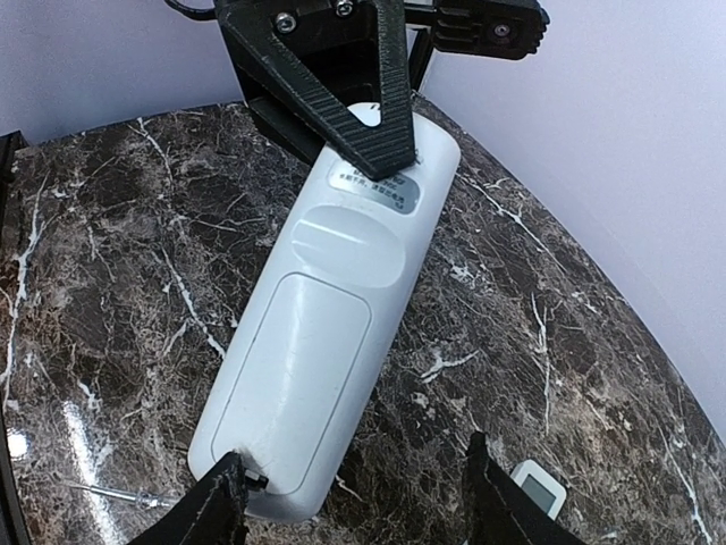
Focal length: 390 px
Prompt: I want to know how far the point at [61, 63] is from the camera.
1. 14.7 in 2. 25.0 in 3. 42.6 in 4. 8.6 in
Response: 1

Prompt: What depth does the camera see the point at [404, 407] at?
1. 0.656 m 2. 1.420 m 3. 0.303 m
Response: 3

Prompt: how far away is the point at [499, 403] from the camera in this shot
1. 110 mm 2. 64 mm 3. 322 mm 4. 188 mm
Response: 3

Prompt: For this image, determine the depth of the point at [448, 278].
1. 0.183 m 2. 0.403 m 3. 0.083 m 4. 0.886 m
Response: 2

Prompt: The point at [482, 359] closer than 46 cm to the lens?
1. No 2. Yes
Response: 2

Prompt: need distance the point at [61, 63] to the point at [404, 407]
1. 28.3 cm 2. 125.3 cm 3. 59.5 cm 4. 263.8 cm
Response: 3

